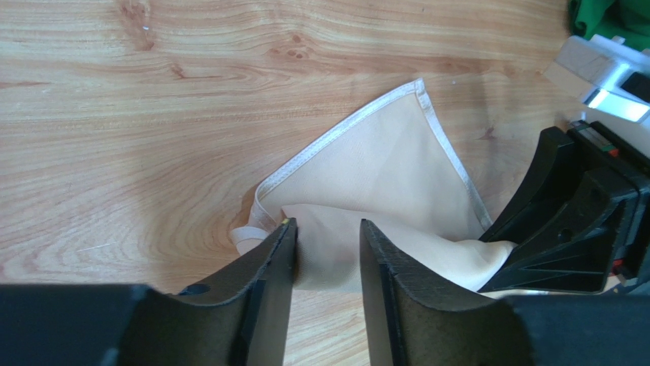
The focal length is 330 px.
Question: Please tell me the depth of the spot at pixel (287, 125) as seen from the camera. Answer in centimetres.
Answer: Close to 21.0 centimetres.

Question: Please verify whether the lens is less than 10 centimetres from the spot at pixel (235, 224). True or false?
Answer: false

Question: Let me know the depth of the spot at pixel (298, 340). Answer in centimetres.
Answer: 20.7 centimetres from the camera.

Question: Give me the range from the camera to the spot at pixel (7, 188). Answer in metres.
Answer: It's about 0.146 metres away.

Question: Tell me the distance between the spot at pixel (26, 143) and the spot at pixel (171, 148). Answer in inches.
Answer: Close to 2.4 inches.

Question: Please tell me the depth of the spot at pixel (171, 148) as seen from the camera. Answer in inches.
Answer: Roughly 7.0 inches.

